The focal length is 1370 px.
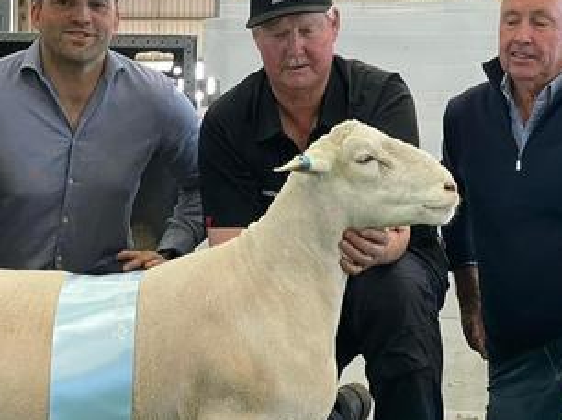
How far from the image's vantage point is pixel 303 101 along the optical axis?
14.6ft

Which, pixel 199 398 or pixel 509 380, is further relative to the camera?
pixel 509 380

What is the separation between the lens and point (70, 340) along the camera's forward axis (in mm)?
3684

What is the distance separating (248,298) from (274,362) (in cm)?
20

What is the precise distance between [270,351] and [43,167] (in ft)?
4.26

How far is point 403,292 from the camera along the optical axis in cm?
425

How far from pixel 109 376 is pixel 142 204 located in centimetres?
155

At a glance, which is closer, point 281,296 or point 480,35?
point 281,296

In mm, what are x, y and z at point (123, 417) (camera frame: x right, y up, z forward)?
(-428, -566, 3697)

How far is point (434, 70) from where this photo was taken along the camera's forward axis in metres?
5.73

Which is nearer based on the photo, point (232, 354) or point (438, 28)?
point (232, 354)

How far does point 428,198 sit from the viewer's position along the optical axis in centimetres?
377

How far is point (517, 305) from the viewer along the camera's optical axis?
4464mm

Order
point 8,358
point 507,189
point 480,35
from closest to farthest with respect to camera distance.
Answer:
point 8,358 → point 507,189 → point 480,35

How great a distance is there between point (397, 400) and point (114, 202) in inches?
47.8

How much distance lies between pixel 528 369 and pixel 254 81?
1300 millimetres

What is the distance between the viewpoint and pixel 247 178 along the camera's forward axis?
4495 millimetres

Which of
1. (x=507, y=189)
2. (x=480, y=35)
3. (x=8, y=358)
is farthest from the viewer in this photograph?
(x=480, y=35)

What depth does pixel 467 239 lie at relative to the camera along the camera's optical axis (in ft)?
15.7

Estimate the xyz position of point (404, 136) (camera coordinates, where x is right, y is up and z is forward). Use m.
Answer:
(0.39, 0.23, 4.40)

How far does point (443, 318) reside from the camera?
19.1 ft

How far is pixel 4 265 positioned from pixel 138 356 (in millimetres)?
1116

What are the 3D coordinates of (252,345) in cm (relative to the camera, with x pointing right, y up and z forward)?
(-8, -37, 370)
